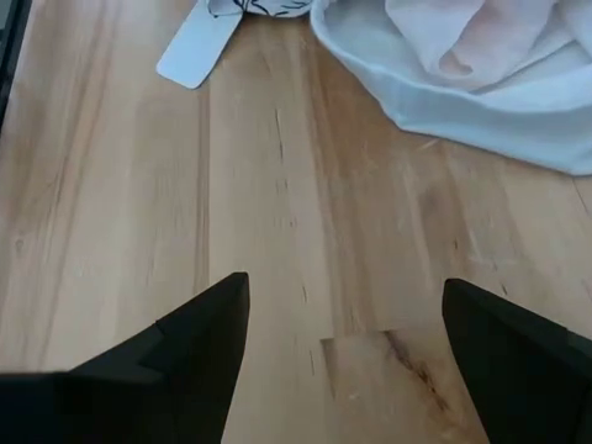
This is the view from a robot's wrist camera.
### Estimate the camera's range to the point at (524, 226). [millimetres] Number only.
135

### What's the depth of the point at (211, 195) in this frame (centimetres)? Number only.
18.0

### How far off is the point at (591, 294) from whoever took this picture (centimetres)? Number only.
12.1

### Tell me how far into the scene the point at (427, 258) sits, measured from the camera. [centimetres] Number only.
14.1

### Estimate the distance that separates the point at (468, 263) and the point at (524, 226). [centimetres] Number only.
2.3

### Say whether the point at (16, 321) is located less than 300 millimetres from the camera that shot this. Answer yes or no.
Yes

